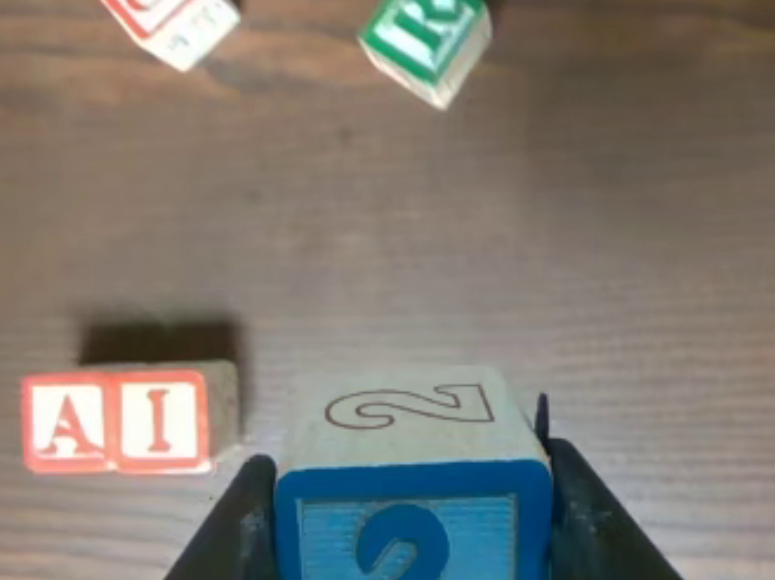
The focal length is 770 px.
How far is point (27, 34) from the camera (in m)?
0.281
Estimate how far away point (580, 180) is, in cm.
25.0
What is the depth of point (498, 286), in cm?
25.2
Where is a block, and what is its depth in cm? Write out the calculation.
Location: (413, 484)
Edge pixels: (276, 518), (550, 518)
Size in pixels = 550 − 276 = 274 px
Real size ≈ 2.8 cm
Distance from the camera = focal length × real size / size in pixels = 770 × 2.8 / 274 = 7.9 cm
